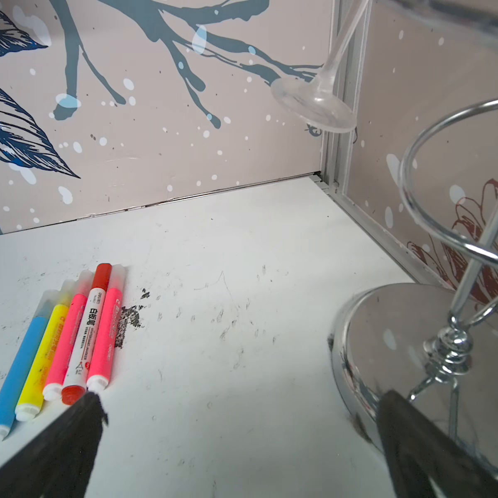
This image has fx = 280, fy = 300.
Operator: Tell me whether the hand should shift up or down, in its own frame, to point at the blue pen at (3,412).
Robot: down
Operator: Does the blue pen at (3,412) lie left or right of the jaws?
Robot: left
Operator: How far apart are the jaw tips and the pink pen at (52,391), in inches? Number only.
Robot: 7.5
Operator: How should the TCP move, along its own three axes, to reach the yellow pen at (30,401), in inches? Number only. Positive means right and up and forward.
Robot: -6.0, -4.0, 2.9
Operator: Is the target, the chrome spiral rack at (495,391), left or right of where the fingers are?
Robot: right
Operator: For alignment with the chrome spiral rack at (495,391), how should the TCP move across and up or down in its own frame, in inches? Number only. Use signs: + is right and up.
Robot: 6.5, -2.9
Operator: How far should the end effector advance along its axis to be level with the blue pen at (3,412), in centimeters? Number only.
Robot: 6.7
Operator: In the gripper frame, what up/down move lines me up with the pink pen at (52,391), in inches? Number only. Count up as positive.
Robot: -3.9
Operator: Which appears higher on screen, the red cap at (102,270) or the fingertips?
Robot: the red cap at (102,270)
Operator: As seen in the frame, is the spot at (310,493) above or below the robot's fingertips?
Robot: below
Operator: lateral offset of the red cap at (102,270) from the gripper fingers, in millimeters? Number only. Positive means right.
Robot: -149
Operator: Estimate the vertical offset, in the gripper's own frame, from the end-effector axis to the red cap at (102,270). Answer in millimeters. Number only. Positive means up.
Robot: -75
